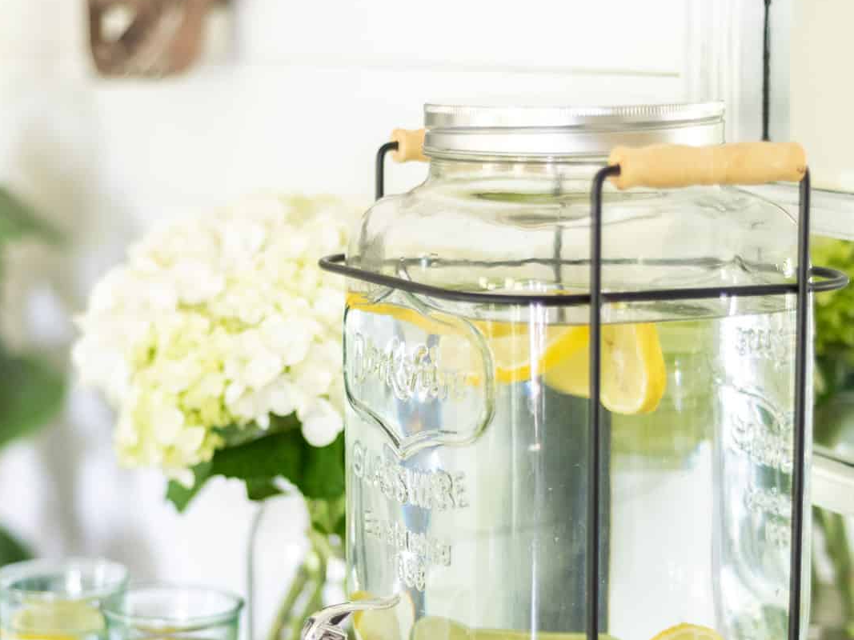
**What is the distance between the mason jar beverage dispenser at 527,456 and the white hydrangea bouquet at 230,355, measured point to point?**
10.1 in

**Is the white hydrangea bouquet set back farther from the camera than the mason jar beverage dispenser?**
yes

**Between the silver metal lid at 565,128 and the spot at 781,72, how far is it?**
9.8 in

**When you look at this photo, can you tell me which of the two, the spot at 781,72 or the spot at 454,335, is positioned farther away from the camera that took it?**
the spot at 781,72

**From the viewpoint of this shot, is the silver metal lid under 30 in away?**
no

**The spot at 750,337 is how far from the camera?**
42.3 in

**What is the true 3D distance from the spot at 454,335 to the spot at 366,344?**
3.3 in

